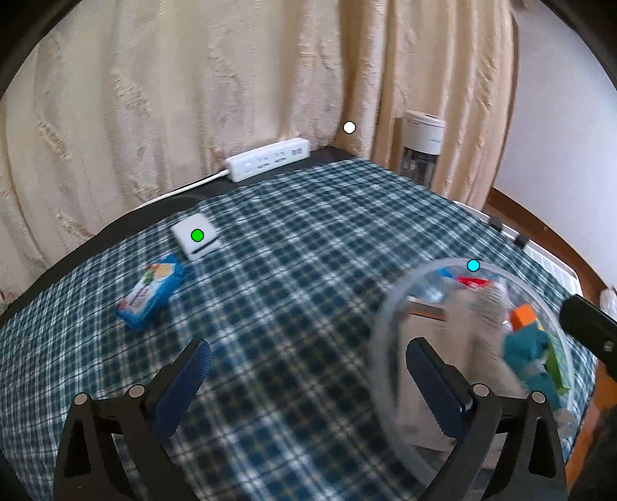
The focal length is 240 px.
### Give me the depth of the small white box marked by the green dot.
25.7 cm

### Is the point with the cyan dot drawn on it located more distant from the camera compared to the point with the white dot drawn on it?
No

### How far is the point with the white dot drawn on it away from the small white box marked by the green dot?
43.0 cm

